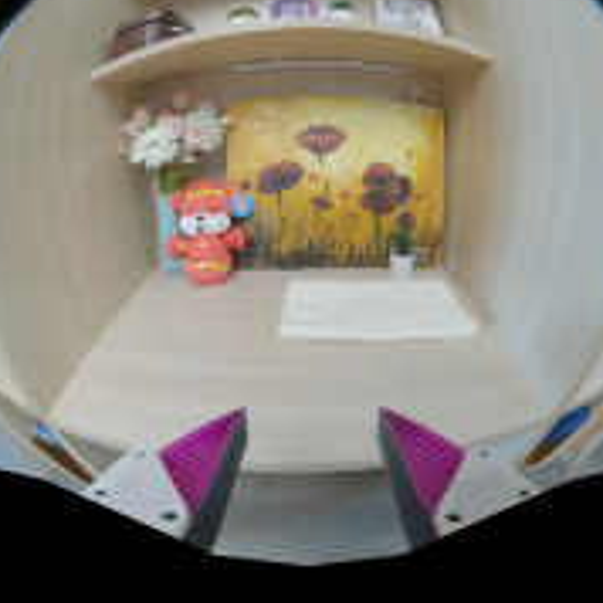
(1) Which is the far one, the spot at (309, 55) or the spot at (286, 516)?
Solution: The spot at (286, 516), it's more distant.
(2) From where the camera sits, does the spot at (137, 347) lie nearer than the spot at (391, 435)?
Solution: no
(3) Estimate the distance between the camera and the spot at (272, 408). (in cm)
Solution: Roughly 35 centimetres from the viewpoint.
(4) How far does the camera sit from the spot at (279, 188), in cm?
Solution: About 61 centimetres from the camera.
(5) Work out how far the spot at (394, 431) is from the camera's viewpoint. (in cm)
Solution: Estimated at 12 centimetres.
